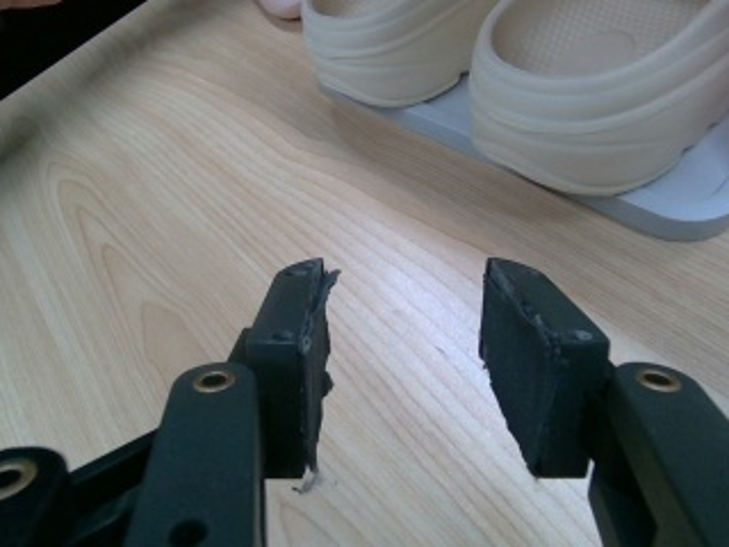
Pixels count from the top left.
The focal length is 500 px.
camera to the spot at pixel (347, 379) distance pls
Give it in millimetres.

196 mm

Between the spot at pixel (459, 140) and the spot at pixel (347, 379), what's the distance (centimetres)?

12.7 cm

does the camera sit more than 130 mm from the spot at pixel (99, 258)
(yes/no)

yes

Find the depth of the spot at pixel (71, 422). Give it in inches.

8.7 in

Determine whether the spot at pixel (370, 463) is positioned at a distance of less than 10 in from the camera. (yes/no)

yes

